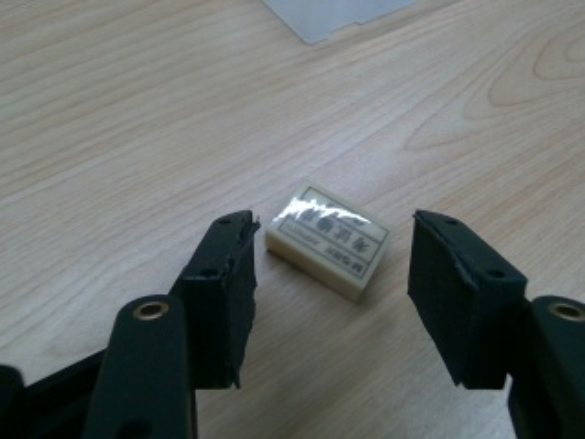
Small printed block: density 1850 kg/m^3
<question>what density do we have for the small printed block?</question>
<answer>The small printed block's density is 1850 kg/m^3.</answer>
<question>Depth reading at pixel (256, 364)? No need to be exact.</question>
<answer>109 mm</answer>
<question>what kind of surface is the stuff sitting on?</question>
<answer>Light wood-grain tabletop</answer>
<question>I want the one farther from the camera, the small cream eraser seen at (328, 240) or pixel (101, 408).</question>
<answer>The small cream eraser seen at (328, 240)</answer>
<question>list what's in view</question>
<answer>Small cream block with printed label, black gripper fingers, part of a flat grey piece, wood-grain surface</answer>
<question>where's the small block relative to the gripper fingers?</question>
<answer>The small cream block is on the table between the two black gripper fingers.</answer>
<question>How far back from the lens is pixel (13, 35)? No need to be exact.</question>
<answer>163 mm</answer>
